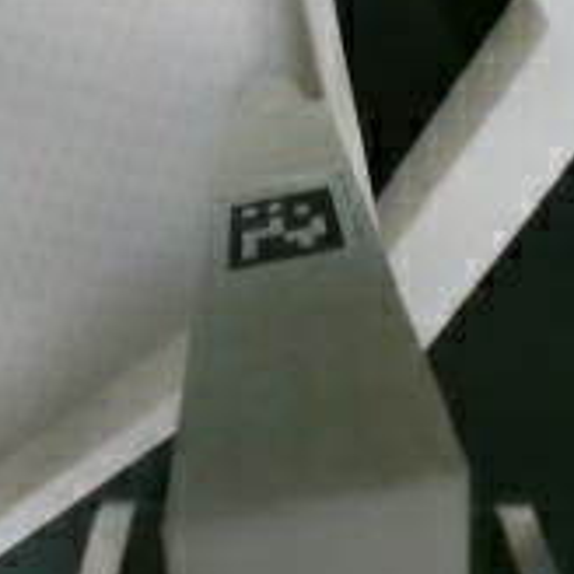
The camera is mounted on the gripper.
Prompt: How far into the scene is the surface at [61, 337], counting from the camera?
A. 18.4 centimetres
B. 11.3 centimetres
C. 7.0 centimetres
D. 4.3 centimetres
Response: A

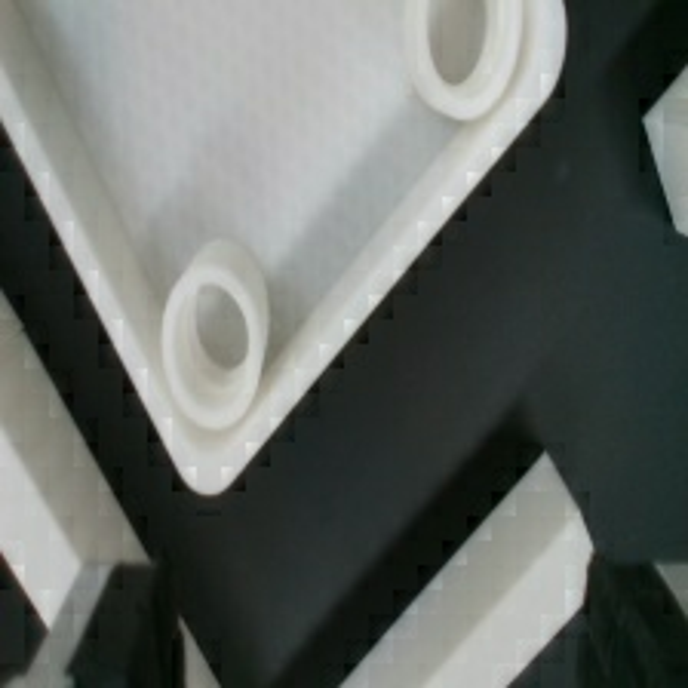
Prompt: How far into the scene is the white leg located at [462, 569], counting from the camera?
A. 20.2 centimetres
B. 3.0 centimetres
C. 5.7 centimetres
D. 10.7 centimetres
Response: A

